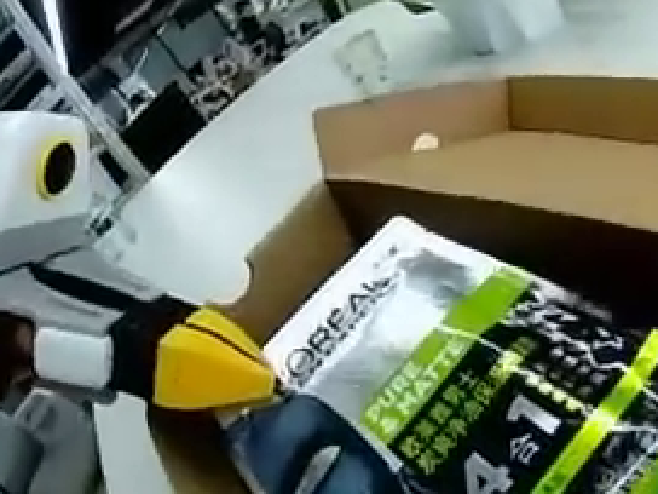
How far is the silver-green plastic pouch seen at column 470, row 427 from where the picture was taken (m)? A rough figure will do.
~0.13 m

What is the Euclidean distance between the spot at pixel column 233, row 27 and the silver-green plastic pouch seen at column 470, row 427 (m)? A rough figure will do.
~6.79 m

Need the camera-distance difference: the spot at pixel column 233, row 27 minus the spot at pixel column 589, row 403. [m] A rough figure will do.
~6.02 m

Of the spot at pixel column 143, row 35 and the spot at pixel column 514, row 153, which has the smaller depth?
the spot at pixel column 514, row 153

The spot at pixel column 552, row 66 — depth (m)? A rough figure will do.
~0.45 m

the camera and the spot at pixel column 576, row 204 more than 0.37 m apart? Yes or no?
no

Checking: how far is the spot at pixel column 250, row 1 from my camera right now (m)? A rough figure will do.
~6.07 m

